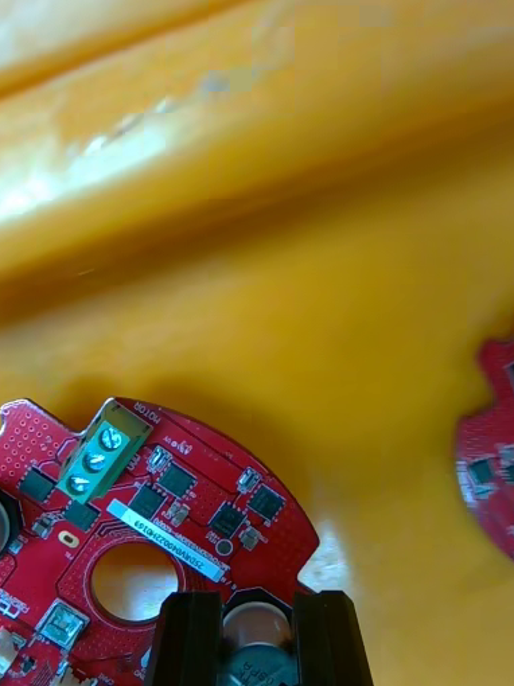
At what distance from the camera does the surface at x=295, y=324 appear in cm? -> 12.2 cm
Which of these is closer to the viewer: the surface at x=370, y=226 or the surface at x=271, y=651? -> the surface at x=271, y=651
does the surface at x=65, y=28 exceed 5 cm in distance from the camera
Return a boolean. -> true
